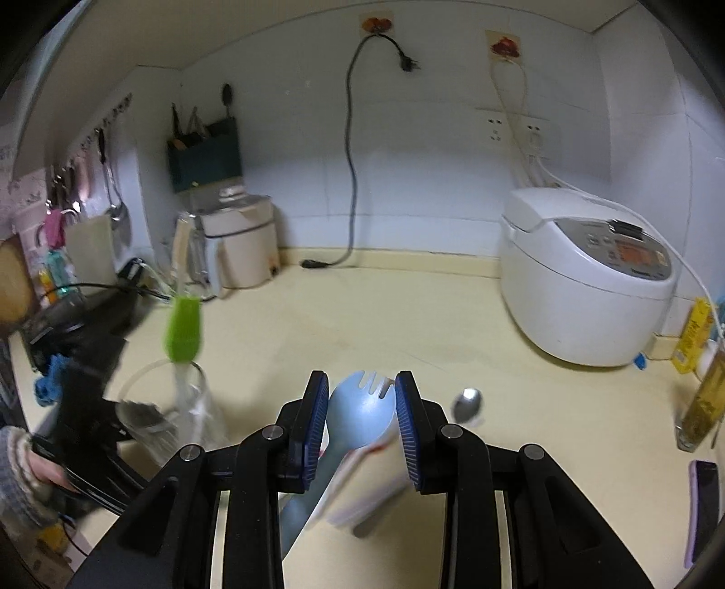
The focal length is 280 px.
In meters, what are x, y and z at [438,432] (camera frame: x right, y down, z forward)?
(0.025, 0.038, 0.078)

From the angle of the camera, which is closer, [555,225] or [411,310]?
[555,225]

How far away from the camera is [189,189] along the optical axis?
596mm

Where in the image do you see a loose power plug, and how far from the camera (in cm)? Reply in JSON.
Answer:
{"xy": [313, 264], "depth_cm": 66.4}

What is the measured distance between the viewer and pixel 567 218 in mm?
243

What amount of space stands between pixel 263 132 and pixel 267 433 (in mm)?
700

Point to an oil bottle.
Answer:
[707,399]

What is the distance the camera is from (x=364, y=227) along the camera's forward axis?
617 millimetres

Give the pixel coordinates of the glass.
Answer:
(190, 408)

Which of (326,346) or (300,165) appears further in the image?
(300,165)

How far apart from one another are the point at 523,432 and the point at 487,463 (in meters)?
0.23

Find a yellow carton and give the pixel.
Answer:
(693, 335)

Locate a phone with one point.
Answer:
(703, 508)

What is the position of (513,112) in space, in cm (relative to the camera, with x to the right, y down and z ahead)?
(31.7, -40.3, 39.8)

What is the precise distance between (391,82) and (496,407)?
2.006 feet

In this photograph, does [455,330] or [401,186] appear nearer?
[455,330]

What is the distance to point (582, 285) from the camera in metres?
0.23

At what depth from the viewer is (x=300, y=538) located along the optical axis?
0.526ft

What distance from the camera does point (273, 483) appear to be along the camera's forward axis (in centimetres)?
6.1

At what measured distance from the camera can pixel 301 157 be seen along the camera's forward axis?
56.9cm

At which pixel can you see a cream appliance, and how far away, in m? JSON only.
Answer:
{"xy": [240, 245], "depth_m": 0.536}

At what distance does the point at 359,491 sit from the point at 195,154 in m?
0.76

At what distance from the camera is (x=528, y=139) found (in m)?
0.42
